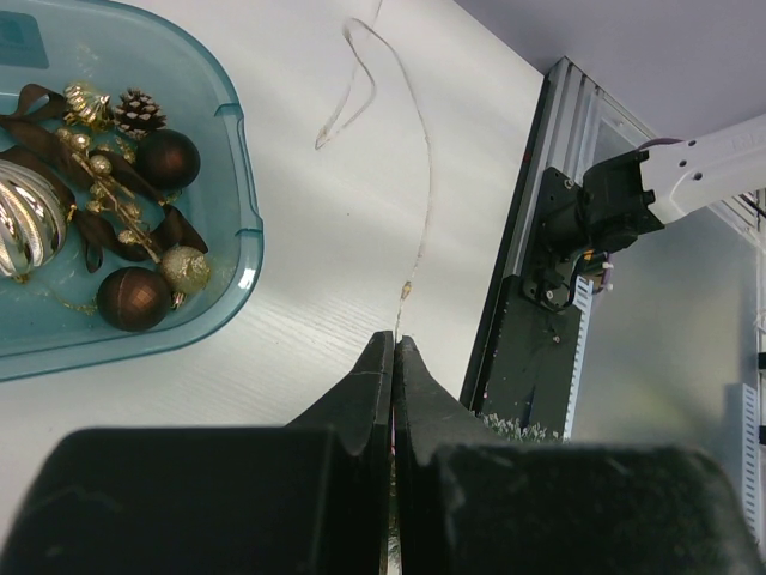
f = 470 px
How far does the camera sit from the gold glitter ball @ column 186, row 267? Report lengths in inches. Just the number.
14.0
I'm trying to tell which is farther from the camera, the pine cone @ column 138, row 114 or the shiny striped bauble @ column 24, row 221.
pine cone
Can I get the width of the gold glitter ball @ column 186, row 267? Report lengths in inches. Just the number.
1.3
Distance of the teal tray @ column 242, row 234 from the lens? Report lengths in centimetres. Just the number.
33.2
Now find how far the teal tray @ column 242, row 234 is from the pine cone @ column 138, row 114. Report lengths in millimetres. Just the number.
142
